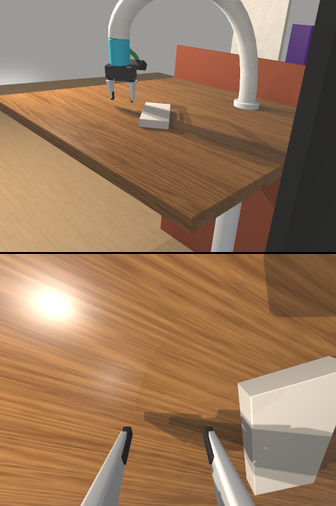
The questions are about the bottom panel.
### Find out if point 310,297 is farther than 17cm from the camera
no

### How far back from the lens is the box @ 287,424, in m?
0.131m

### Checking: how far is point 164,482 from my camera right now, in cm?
21.1cm

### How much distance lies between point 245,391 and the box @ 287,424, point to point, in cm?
5.5cm

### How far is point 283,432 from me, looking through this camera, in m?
0.136m

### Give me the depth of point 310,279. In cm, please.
9.5cm

